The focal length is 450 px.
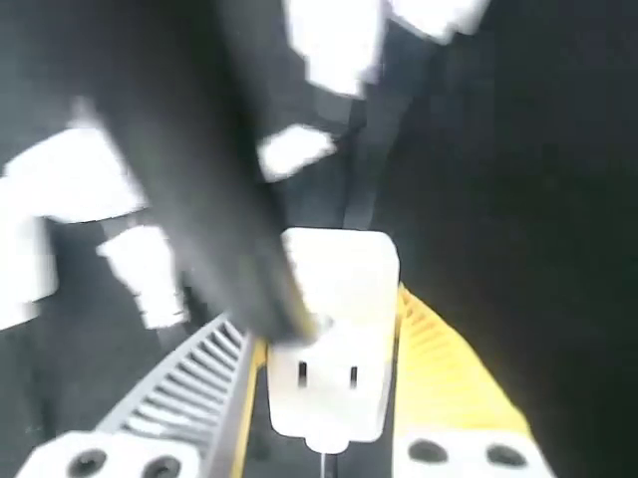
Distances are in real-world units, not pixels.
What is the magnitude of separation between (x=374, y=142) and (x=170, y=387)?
126mm

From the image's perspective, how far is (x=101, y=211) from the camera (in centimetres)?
19.3

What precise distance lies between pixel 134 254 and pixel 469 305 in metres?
0.134

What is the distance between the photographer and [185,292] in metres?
0.197

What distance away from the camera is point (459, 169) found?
0.177 meters

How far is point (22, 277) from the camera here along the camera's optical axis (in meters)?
0.179

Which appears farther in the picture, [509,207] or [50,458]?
[509,207]

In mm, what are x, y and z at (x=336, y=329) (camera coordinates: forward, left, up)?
(113, -7, -24)

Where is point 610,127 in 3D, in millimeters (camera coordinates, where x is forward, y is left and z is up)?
(167, -111, 39)

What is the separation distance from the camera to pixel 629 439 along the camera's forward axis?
0.546 feet

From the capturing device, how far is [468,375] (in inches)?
3.71

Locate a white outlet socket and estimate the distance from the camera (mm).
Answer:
[334, 382], 115 mm

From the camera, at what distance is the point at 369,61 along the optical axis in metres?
0.178

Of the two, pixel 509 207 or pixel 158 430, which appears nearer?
pixel 158 430

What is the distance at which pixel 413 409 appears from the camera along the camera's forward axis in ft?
0.287

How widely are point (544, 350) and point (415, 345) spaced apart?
0.091 meters

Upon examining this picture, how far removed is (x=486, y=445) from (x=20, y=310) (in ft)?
0.620
